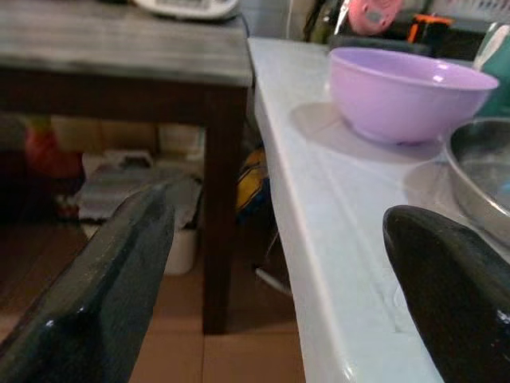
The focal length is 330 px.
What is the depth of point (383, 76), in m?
0.243
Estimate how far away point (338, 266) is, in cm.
16.3
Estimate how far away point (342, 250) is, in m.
0.171
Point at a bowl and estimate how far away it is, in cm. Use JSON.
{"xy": [397, 97], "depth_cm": 24.8}
